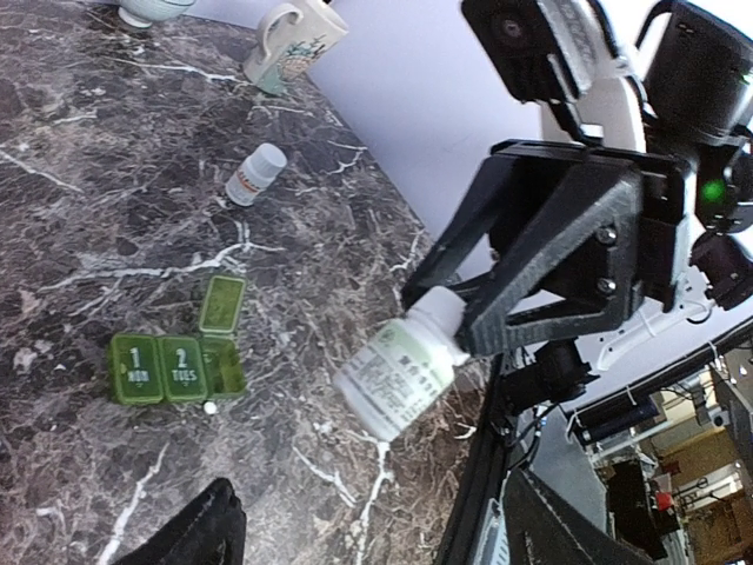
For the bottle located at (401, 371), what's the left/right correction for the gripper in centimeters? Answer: 0.8 centimetres right.
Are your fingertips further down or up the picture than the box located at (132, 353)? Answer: Down.
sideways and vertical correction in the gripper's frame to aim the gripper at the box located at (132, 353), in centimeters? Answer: 13.4 centimetres left, then 2.9 centimetres down.
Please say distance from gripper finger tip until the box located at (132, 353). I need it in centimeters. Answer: 17.1 centimetres.
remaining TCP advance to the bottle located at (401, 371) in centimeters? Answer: 3.7 centimetres.
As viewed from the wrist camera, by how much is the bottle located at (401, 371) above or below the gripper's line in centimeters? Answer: 1.4 centimetres up.
